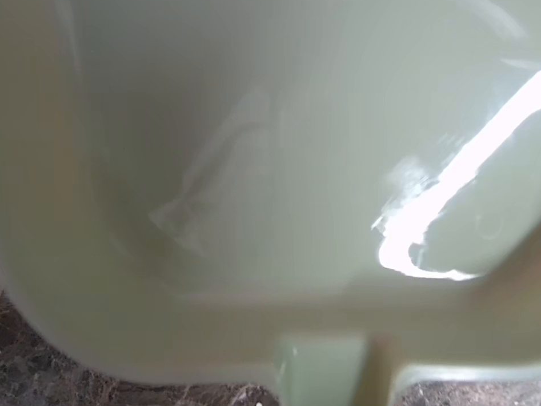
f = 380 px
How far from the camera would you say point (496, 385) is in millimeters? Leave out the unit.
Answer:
169
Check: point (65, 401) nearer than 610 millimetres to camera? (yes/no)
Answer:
Yes.
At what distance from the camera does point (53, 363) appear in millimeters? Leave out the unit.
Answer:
280
